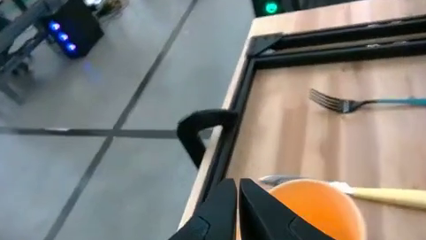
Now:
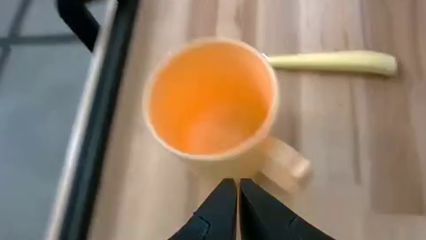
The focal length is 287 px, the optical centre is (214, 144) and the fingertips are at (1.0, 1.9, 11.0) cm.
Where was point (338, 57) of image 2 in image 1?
[420, 195]
